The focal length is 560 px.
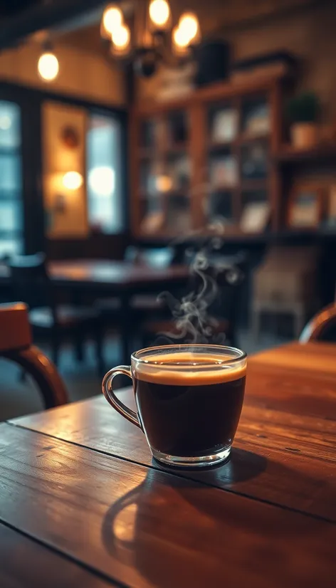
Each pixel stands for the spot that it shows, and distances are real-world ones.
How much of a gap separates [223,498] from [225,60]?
6.29 m

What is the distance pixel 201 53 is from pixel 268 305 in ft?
9.51

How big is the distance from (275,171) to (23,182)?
258 cm

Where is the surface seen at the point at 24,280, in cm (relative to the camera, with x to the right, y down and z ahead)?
(-91, -8, 357)

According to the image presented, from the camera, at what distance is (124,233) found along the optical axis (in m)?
6.94

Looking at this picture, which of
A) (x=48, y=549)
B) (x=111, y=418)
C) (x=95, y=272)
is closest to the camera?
(x=48, y=549)

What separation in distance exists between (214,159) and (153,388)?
19.6ft

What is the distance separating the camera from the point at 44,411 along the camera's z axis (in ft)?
2.55

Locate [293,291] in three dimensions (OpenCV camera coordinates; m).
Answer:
(1.15, -0.02, 5.17)

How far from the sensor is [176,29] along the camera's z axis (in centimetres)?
345

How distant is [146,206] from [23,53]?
2.21 m

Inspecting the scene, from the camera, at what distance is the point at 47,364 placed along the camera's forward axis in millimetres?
990

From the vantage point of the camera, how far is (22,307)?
1.01m

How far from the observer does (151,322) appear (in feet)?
11.5

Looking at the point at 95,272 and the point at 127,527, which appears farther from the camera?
the point at 95,272

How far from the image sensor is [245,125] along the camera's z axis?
603 cm

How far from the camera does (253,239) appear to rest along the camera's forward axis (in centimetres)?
584

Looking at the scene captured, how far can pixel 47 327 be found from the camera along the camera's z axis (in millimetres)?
3701

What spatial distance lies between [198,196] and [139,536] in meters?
6.06

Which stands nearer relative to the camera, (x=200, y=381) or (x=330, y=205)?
(x=200, y=381)

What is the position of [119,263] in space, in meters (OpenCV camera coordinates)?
(-0.42, -0.26, 4.82)

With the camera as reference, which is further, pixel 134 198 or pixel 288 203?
pixel 134 198

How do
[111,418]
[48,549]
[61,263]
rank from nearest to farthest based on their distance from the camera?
[48,549]
[111,418]
[61,263]
